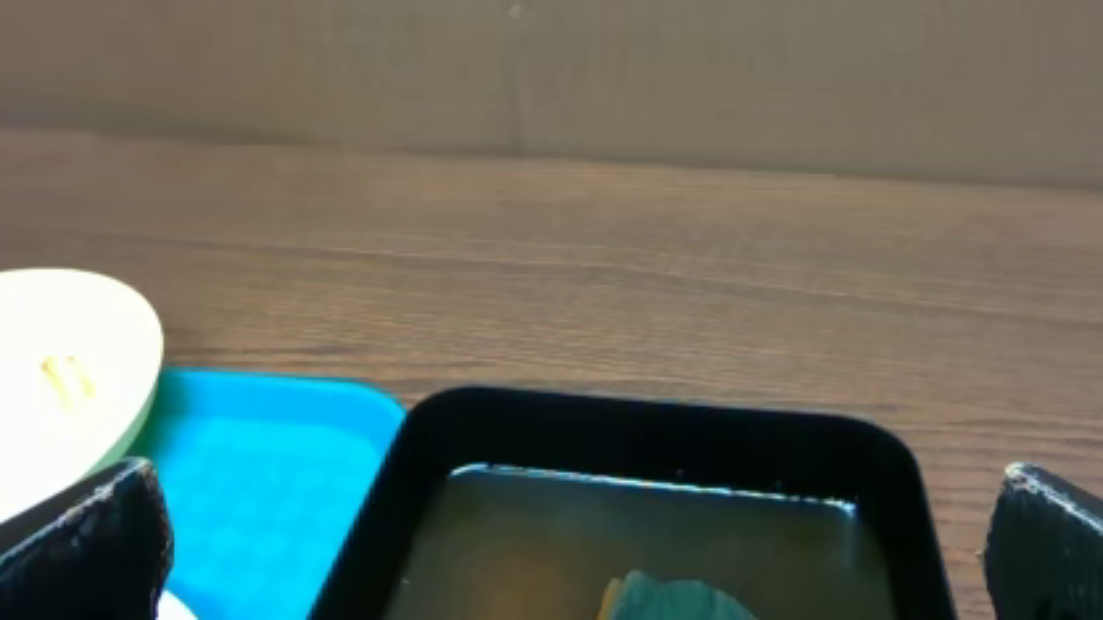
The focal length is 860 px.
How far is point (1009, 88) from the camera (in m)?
0.57
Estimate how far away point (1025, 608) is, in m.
0.09
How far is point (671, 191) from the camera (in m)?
0.60
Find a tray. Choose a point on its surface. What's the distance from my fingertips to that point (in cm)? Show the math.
Where the fingertips would meet: at (571, 508), depth: about 9.5 cm
Tray: at (542, 492), depth: about 33.6 cm
Ahead = object depth - fingertip depth = 33.6 - 9.5 = 24.1 cm
Right of the fingertips: about -1.2 cm
Down from the fingertips: about 8.2 cm
Straight-line distance = sqrt(ahead^2 + right^2 + down^2) = sqrt(24.1^2 + (-1.2)^2 + 8.2^2) = 25.5 cm
